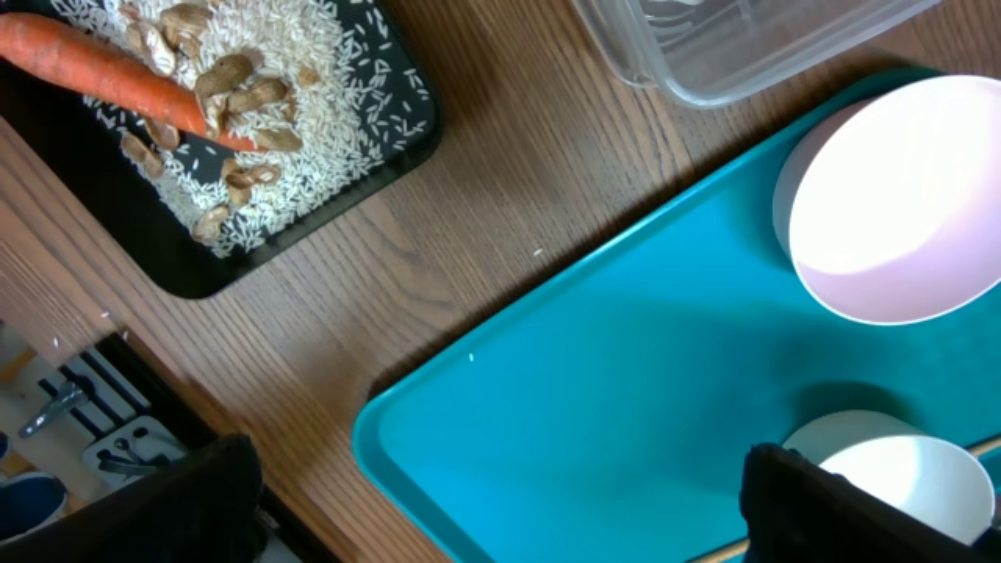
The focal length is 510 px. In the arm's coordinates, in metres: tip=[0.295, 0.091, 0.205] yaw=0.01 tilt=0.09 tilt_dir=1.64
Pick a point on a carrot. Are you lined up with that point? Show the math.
Carrot: at (50, 49)
Going straight down, the gripper lands at: (504, 208)
Offset right in the image ≈ -0.221 m
Offset up in the image ≈ 0.082 m
Image right, in the arm's axes = (cos(yaw), sin(yaw)) = (cos(0.01), sin(0.01)) = (1.000, 0.010)
Image up, in the arm's axes = (-sin(yaw), cos(yaw)) = (-0.010, 1.000)
Move = offset right × image right + offset up × image up = -0.221 × (1.000, 0.010) + 0.082 × (-0.010, 1.000) = (-0.222, 0.080) m
New position = tip + move = (0.295, 0.091) + (-0.222, 0.080) = (0.073, 0.171) m
Distance to move = √((-0.222)² + 0.080²) = 0.236 m
Lined up (within 0.02 m)? 0.236 ≥ 0.02, so no
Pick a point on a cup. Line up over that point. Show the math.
Cup: at (904, 466)
Going straight down, the gripper lands at: (504, 208)
Offset right in the image ≈ 0.278 m
Offset up in the image ≈ -0.174 m
Image right, in the arm's axes = (cos(yaw), sin(yaw)) = (cos(0.01), sin(0.01)) = (1.000, 0.010)
Image up, in the arm's axes = (-sin(yaw), cos(yaw)) = (-0.010, 1.000)
Move = offset right × image right + offset up × image up = 0.278 × (1.000, 0.010) + (-0.174) × (-0.010, 1.000) = (0.280, -0.171) m
New position = tip + move = (0.295, 0.091) + (0.280, -0.171) = (0.575, -0.080) m
Distance to move = √(0.280² + (-0.171)²) = 0.328 m
Already lined up (within 0.02 m)? 0.328 ≥ 0.02, so no
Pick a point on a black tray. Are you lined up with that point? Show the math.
Black tray: at (43, 110)
Going straight down, the gripper lands at: (504, 208)
Offset right in the image ≈ -0.250 m
Offset up in the image ≈ 0.054 m
Image right, in the arm's axes = (cos(yaw), sin(yaw)) = (cos(0.01), sin(0.01)) = (1.000, 0.010)
Image up, in the arm's axes = (-sin(yaw), cos(yaw)) = (-0.010, 1.000)
Move = offset right × image right + offset up × image up = -0.250 × (1.000, 0.010) + 0.054 × (-0.010, 1.000) = (-0.251, 0.051) m
New position = tip + move = (0.295, 0.091) + (-0.251, 0.051) = (0.044, 0.142) m
Distance to move = √((-0.251)² + 0.051²) = 0.256 m
Lined up (within 0.02 m)? 0.256 ≥ 0.02, so no
